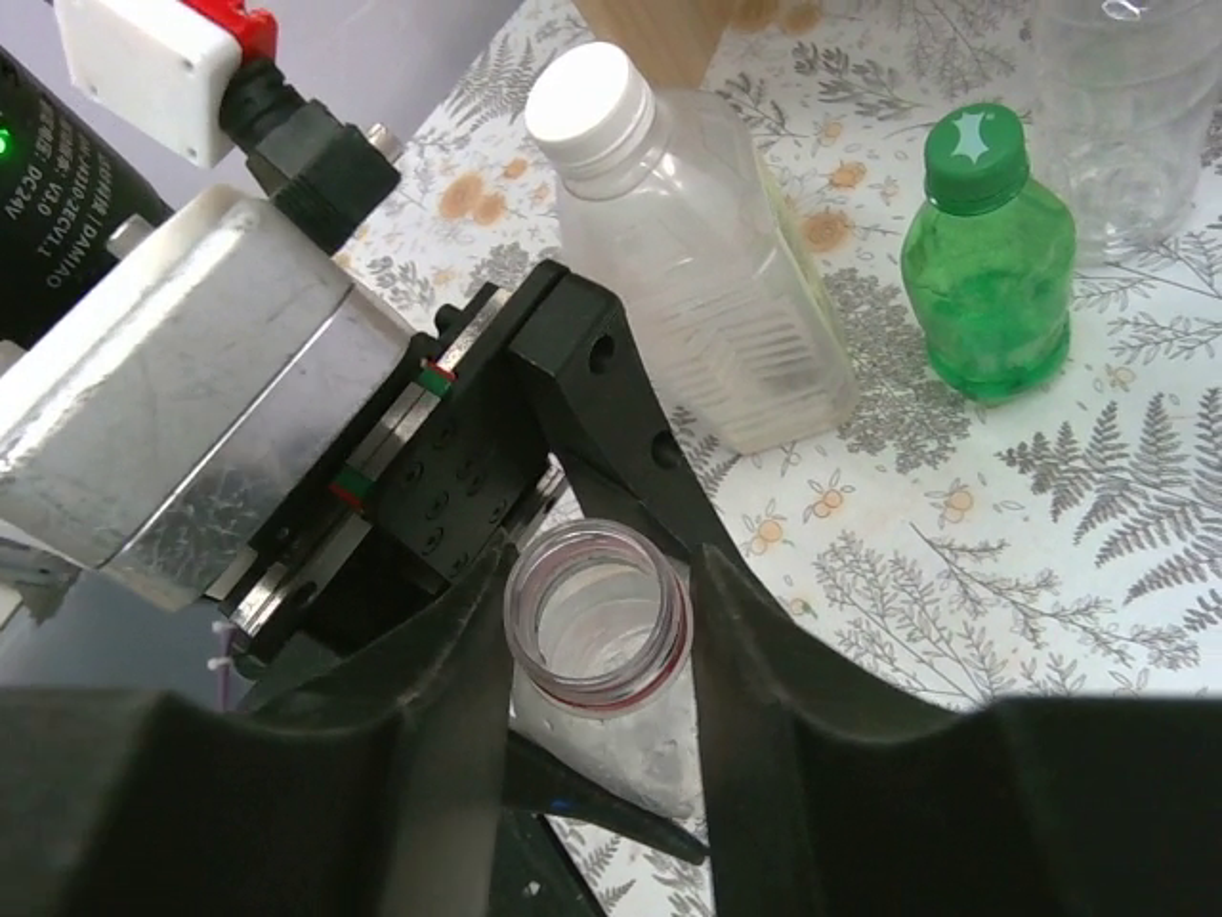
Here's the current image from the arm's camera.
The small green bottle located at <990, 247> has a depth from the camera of ten inches.
